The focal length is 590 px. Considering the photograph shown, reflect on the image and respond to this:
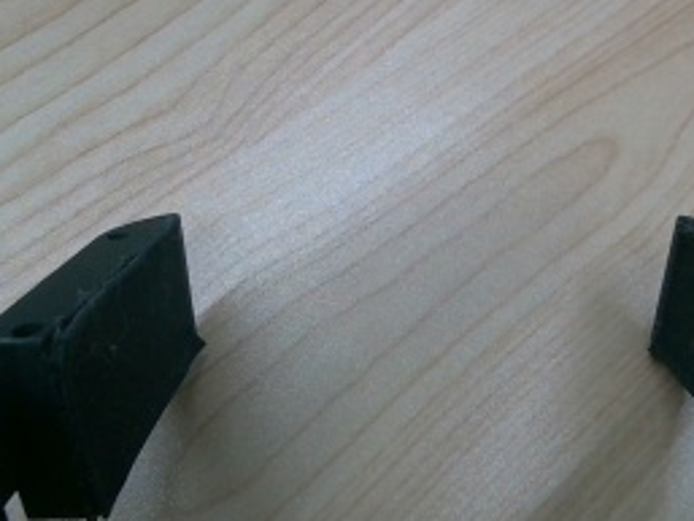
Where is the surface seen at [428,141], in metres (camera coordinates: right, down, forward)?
(0.017, -0.025, 0.124)

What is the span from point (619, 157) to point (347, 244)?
61mm

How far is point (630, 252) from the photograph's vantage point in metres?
0.114

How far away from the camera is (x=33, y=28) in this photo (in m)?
0.134

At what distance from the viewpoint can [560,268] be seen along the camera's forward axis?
0.372ft

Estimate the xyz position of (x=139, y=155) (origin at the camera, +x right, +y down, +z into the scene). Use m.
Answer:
(-0.042, -0.021, 0.122)

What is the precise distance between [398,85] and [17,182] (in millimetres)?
80

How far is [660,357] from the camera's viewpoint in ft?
0.344

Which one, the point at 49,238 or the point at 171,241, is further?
the point at 49,238

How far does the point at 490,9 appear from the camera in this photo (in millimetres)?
134

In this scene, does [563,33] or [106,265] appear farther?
[563,33]

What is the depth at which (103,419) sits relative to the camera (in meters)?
0.073

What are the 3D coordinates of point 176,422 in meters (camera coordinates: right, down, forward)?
(-0.030, 0.029, 0.106)

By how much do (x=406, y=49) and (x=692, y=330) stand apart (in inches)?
3.29

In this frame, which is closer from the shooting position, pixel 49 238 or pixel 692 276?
pixel 692 276

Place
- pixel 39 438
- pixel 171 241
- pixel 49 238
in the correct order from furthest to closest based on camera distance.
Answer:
1. pixel 49 238
2. pixel 171 241
3. pixel 39 438

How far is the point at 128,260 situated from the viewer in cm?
8.1

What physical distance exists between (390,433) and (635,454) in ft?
0.147

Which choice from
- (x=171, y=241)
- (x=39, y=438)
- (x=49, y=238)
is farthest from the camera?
(x=49, y=238)

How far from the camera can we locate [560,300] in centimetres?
11.1

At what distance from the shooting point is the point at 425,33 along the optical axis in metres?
0.132

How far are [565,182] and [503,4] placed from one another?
0.047m
